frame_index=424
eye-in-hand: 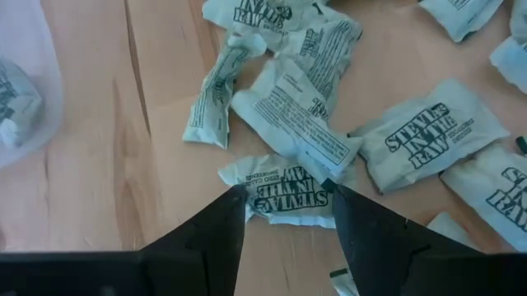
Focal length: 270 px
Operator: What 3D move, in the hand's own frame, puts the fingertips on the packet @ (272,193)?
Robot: 0.8 centimeters to the left, 0.3 centimeters up, 0.2 centimeters back
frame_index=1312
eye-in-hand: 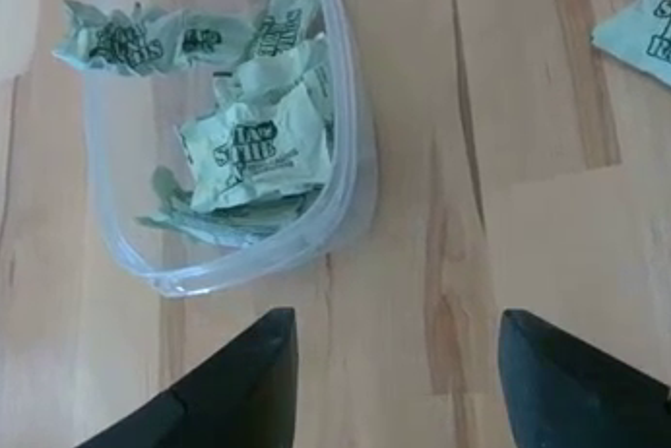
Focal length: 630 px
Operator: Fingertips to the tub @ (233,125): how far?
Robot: Approximately 11.0 centimeters
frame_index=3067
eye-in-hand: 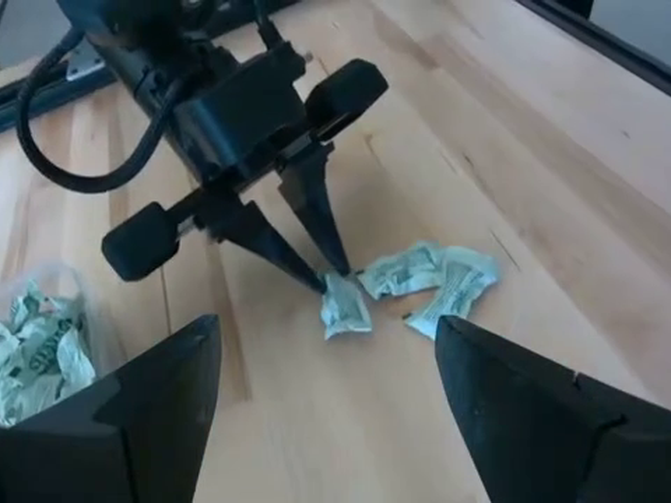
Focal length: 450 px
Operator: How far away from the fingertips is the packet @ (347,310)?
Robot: Approximately 14.8 centimeters
